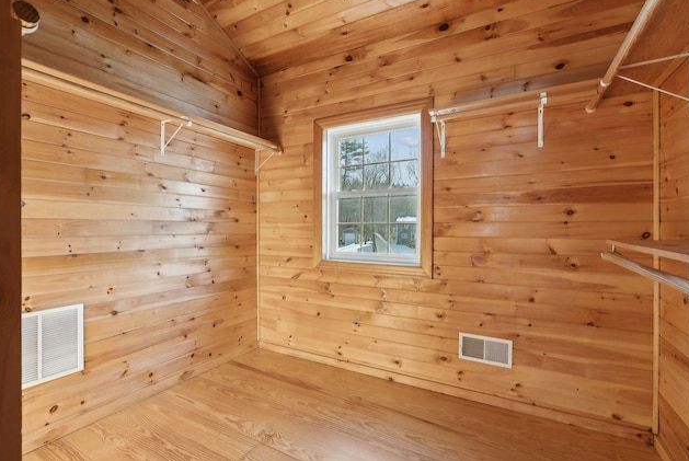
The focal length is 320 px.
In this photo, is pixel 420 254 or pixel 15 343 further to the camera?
pixel 420 254

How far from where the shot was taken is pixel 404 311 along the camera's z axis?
8.02 feet

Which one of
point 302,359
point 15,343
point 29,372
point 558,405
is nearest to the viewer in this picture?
point 15,343

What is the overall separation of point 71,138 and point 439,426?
2.74 m

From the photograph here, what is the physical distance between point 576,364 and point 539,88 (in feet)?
5.66

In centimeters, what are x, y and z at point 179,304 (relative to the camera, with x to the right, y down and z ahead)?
(-126, 57, 242)

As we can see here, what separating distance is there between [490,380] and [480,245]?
0.91 m

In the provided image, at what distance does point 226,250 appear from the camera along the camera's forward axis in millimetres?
2800

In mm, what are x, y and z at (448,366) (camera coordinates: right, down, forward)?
(741, 968, 2283)

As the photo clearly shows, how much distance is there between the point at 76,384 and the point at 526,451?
2559 millimetres

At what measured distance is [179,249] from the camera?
2.41 metres

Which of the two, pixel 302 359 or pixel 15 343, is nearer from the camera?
pixel 15 343

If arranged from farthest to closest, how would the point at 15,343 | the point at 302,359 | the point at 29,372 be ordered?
the point at 302,359 → the point at 29,372 → the point at 15,343

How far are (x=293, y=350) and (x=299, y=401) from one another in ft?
2.52

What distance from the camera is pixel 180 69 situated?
7.99 ft

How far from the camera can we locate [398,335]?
2.47 m

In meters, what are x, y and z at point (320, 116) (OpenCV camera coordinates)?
(-0.21, -1.00, 2.79)

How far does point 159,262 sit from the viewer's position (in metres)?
2.28

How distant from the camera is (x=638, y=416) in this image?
1.82 meters

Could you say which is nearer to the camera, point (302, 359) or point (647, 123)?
point (647, 123)

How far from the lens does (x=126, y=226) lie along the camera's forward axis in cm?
208

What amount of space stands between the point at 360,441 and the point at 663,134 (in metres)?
2.35

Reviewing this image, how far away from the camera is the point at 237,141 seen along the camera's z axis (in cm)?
264
